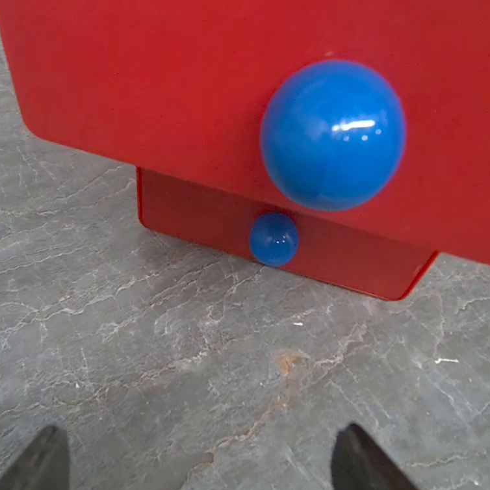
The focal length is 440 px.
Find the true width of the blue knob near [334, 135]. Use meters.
0.030 meters
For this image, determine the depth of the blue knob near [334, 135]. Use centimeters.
8.7 centimeters
